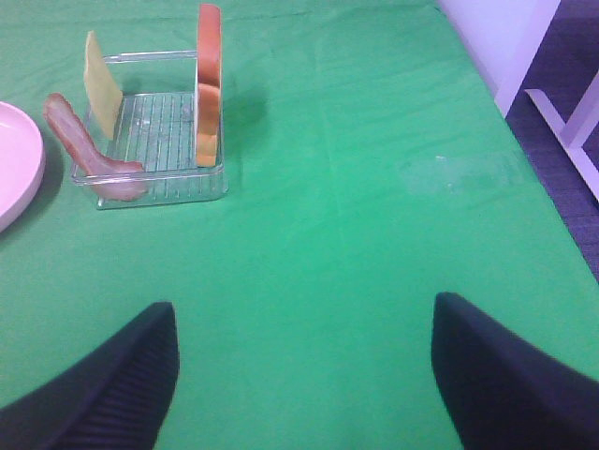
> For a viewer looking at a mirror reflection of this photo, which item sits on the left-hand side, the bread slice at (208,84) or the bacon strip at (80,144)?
the bread slice
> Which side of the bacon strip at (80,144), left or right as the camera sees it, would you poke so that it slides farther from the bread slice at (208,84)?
right
